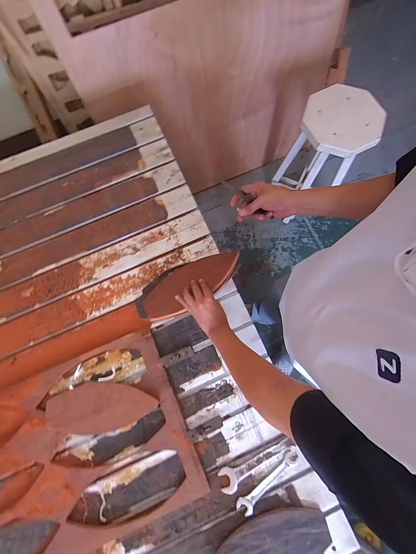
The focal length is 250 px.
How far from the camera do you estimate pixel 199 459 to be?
2.117 ft

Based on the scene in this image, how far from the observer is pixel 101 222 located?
0.799 meters

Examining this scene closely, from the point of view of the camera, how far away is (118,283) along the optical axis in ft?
2.515

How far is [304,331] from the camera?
392 mm

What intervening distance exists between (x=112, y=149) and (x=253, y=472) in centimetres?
106.9

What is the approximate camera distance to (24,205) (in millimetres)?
821

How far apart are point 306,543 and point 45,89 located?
5.962 ft

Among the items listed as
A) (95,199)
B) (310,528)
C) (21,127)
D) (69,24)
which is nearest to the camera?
(310,528)

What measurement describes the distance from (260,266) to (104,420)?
1.147 metres

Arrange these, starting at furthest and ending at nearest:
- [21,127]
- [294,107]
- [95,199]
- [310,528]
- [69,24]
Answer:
[21,127]
[294,107]
[69,24]
[95,199]
[310,528]

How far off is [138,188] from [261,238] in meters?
0.939

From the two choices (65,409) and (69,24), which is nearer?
(65,409)

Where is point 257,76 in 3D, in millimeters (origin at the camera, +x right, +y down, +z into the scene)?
(237, -965, 1195)

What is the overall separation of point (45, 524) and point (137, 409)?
1.168 feet

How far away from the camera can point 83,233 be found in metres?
0.795

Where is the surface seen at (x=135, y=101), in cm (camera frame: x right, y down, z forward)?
(-32.7, -79.4, 112.0)

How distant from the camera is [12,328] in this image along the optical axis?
742 millimetres

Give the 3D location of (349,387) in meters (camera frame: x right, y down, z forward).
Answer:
(0.148, 0.116, 0.260)

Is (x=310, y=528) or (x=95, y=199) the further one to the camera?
(x=95, y=199)

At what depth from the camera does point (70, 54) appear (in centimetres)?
90.0

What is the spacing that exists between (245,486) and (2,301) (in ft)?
2.841

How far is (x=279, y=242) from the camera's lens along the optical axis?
61.55 inches

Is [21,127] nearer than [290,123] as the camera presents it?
No
